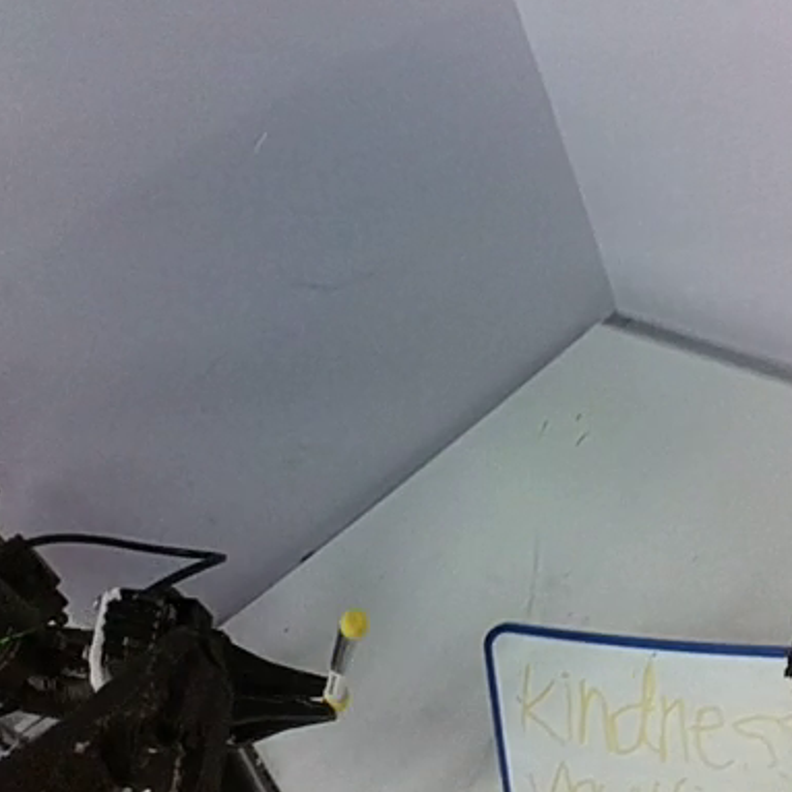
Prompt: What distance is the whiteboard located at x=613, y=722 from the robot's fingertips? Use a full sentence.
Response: The separation between the fingertips and the whiteboard located at x=613, y=722 measures 359mm.

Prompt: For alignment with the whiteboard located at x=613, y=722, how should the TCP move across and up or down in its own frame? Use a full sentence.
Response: The alignment correction needed for the whiteboard located at x=613, y=722 in the gripper's own frame is 65mm right and 307mm down.

